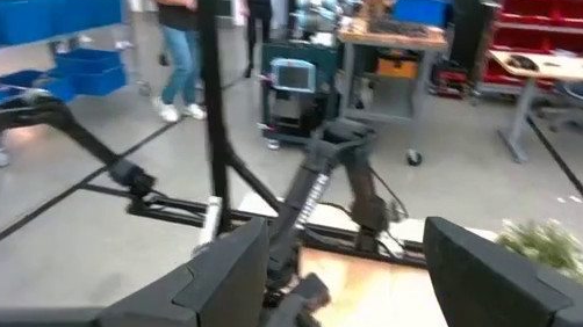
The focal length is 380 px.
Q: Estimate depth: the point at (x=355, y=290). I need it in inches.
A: Around 31.5 inches
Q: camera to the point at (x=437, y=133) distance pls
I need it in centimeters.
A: Around 353.0 centimeters
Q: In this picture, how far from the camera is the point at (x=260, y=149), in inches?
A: Around 124.8 inches
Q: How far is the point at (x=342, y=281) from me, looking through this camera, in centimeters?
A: Around 82.4 centimeters
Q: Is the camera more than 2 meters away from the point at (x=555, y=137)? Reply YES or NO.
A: YES
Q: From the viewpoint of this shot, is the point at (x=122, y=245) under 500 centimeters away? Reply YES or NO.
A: YES
